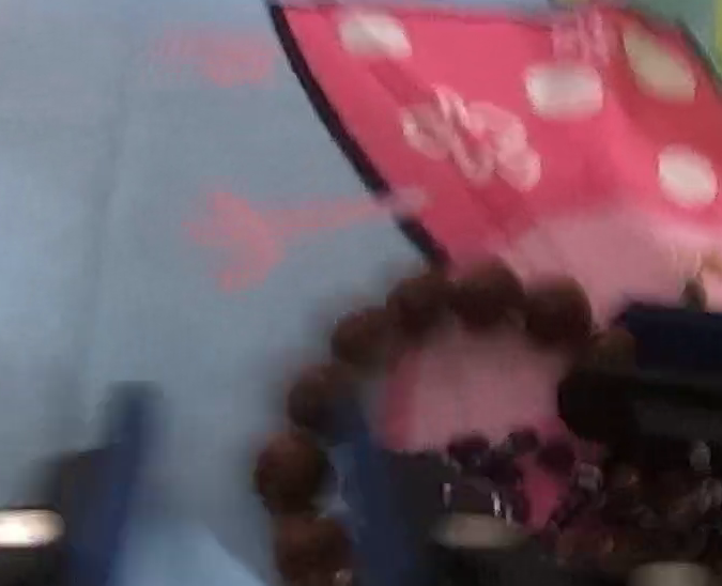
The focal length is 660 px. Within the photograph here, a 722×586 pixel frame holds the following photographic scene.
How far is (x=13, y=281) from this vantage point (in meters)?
0.142

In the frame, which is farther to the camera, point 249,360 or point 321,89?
point 321,89

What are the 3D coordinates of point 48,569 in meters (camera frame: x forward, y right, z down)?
(0.071, -0.038, 0.036)

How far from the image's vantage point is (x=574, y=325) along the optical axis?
5.91 inches

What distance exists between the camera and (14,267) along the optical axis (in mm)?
144

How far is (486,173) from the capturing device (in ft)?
0.618

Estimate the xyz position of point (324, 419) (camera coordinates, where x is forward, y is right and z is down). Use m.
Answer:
(0.126, -0.007, 0.024)

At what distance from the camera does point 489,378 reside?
15.0cm

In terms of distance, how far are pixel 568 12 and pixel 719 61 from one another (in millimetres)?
79

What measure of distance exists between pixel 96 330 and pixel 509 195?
0.385 feet

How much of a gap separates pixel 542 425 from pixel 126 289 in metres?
0.101

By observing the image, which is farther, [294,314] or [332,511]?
[294,314]

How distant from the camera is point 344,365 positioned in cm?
13.7

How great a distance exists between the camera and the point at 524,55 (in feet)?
0.765

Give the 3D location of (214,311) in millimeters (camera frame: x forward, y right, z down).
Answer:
(148, -33, 4)

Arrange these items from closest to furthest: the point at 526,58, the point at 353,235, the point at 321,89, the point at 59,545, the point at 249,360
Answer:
the point at 59,545
the point at 249,360
the point at 353,235
the point at 321,89
the point at 526,58

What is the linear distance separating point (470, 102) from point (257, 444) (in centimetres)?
13.4

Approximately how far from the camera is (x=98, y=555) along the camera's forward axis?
76mm

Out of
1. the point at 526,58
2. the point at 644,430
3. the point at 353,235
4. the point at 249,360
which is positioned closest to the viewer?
the point at 644,430

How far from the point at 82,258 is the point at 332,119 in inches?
3.38

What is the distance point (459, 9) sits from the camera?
0.822ft

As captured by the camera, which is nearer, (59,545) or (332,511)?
(59,545)

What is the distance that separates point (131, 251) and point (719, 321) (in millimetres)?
141
